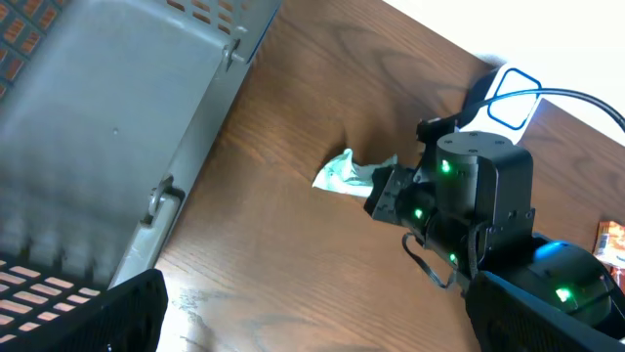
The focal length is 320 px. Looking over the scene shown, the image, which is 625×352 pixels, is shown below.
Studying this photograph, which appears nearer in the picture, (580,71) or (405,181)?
(405,181)

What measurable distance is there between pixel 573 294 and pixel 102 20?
620mm

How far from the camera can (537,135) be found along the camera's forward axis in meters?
0.609

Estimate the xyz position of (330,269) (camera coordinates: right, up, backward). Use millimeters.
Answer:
(25, -142, -484)

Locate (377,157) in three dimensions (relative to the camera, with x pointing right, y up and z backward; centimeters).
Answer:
(10.5, 3.0, -52.7)

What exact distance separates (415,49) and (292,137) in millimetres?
286

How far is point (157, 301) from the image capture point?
96mm

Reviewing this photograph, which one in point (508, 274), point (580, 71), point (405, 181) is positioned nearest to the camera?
point (508, 274)

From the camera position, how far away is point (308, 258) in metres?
0.479

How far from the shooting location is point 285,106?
0.503m

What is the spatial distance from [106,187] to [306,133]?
0.956 feet

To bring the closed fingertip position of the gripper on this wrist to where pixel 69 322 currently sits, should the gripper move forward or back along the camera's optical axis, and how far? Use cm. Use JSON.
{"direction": "back", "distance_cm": 3.1}

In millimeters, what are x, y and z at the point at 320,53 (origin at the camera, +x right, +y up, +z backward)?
(11, 205, -529)

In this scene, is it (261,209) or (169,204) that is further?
(261,209)

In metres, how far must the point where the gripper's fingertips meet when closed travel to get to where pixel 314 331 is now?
0.420

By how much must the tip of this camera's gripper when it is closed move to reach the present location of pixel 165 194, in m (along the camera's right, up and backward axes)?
(-0.123, 0.019, -0.168)

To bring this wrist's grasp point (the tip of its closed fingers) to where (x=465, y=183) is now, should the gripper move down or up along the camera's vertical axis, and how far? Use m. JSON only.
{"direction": "up", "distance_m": 0.028}

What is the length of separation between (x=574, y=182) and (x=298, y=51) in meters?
0.586

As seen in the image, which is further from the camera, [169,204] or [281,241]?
[281,241]

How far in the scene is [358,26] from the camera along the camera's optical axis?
1.814ft

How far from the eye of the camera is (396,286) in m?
0.504

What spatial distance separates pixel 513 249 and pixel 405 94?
0.358 m

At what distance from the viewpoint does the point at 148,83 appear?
1.495 feet

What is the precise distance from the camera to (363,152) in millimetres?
523

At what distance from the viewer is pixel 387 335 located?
0.490 m

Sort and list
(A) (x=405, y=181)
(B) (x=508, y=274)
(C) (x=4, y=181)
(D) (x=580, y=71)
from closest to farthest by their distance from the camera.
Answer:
(B) (x=508, y=274)
(A) (x=405, y=181)
(C) (x=4, y=181)
(D) (x=580, y=71)

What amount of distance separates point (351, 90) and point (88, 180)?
41.0cm
